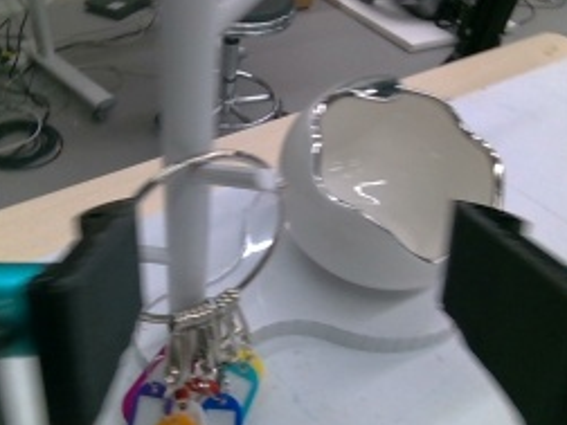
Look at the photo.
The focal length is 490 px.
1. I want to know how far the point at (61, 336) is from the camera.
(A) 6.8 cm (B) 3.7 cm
(A)
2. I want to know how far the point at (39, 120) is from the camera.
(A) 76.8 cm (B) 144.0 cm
(B)
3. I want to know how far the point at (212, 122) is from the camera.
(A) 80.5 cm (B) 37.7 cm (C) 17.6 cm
(C)
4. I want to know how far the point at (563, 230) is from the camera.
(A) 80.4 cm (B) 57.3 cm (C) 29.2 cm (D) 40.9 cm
(D)
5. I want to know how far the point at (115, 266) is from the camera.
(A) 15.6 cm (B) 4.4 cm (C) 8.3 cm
(C)
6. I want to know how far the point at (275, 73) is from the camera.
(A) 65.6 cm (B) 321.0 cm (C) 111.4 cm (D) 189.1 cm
(D)
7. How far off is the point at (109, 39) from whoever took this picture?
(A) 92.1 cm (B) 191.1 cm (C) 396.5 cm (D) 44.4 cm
(B)
